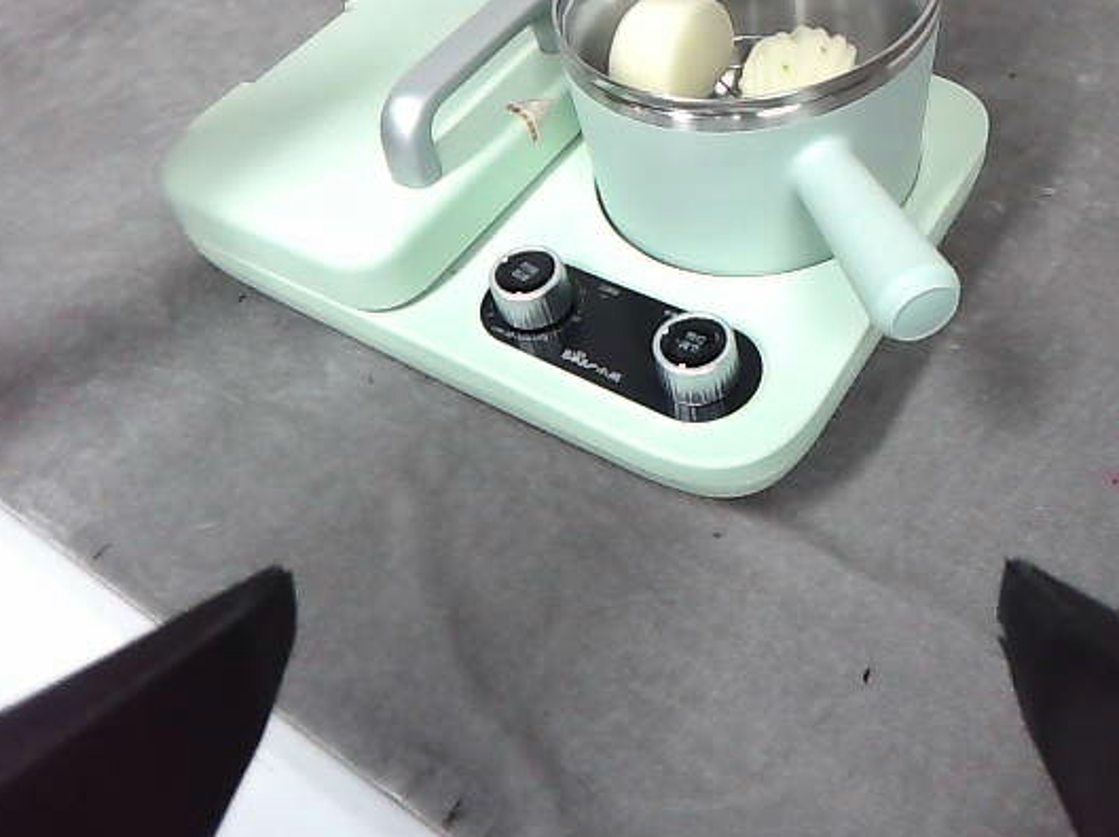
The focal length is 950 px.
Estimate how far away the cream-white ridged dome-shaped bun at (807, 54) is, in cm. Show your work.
Physical size ~ 4.7 cm
Endpoints: (741, 78), (848, 40)
Size in the image = sqrt((848 - 741)**2 + (78 - 40)**2) = 114 px
Distance = focal length * physical size / size in the image = 950 * 4.7 / 114 = 39.2 cm
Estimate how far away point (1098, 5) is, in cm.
58.0
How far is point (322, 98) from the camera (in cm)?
48.5
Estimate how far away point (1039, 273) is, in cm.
46.1
